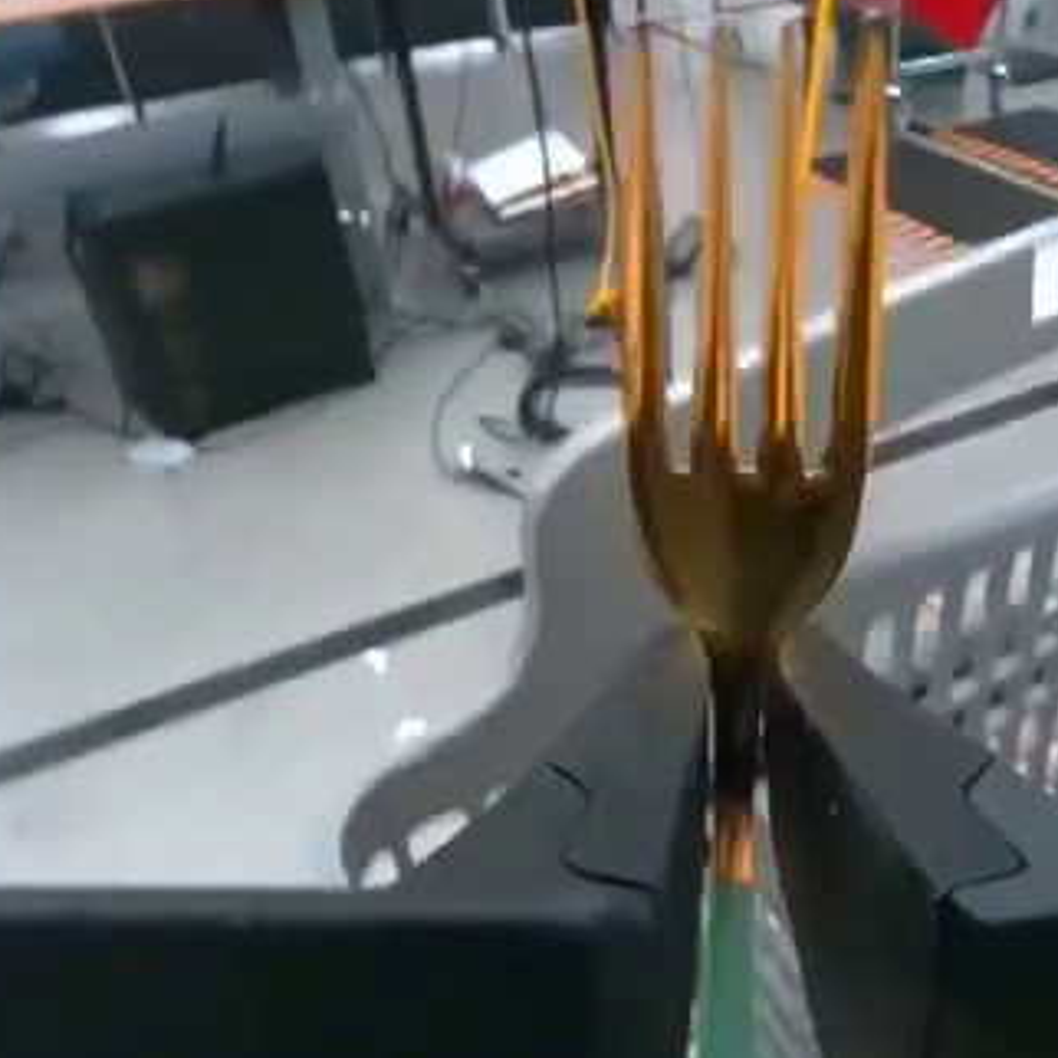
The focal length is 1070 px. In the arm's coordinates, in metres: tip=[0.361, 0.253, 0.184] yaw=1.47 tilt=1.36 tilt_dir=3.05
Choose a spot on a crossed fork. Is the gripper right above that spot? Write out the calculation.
Crossed fork: at (744, 524)
Spot straight below the gripper: (744, 682)
Offset right in the image ≈ 0.000 m
Offset up in the image ≈ -0.002 m
Image right, in the arm's axes = (cos(yaw), sin(yaw)) = (cos(1.47), sin(1.47)) = (0.101, 0.995)
Image up, in the arm's axes = (-sin(yaw), cos(yaw)) = (-0.995, 0.101)
Move = offset right × image right + offset up × image up = 0.000 × (0.101, 0.995) + (-0.002) × (-0.995, 0.101) = (0.002, 0.000) m
New position = tip + move = (0.361, 0.253) + (0.002, 0.000) = (0.363, 0.253) m
Distance to move = √(0.002² + 0.000²) = 0.002 m
Lined up (within 0.02 m)? 0.002 < 0.02, so yes
